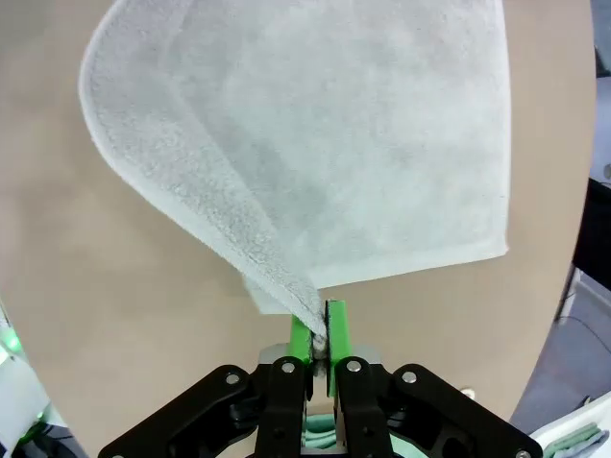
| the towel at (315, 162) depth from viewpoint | 9.4 in |
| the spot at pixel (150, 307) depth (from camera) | 10.5 in |
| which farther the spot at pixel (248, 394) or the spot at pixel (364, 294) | The spot at pixel (364, 294) |
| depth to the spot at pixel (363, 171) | 9.6 in |
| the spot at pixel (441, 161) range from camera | 9.7 in |
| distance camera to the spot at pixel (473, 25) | 8.4 in |
